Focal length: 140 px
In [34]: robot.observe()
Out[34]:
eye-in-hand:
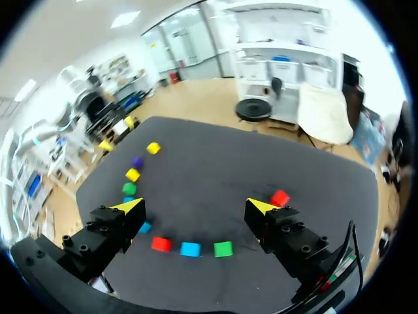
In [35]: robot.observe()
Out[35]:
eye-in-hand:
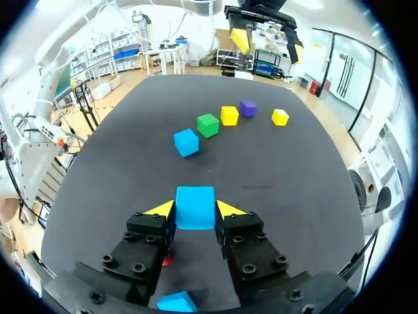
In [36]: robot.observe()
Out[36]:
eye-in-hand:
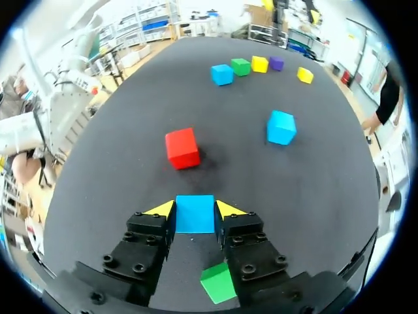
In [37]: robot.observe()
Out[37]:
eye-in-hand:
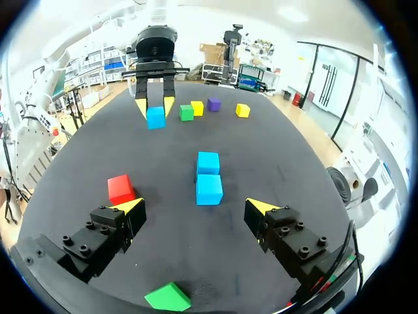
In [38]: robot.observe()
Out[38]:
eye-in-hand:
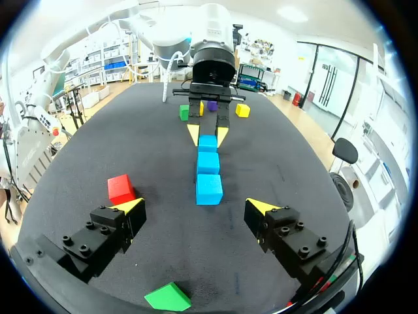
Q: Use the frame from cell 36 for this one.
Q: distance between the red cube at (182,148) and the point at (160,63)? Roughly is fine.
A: 0.3m.
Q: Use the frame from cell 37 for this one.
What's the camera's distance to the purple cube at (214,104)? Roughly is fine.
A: 0.4m.
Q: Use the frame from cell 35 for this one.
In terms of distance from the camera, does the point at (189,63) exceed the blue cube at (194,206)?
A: Yep.
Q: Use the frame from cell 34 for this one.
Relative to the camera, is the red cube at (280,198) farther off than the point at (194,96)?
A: Nope.
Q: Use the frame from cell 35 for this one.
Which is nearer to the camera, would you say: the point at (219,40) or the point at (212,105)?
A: The point at (212,105).
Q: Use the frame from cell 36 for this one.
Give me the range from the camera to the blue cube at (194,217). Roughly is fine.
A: 0.1m.
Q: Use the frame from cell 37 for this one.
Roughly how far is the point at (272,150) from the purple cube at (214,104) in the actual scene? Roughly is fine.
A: 0.2m.
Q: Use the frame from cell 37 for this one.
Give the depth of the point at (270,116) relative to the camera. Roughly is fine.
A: 0.4m.
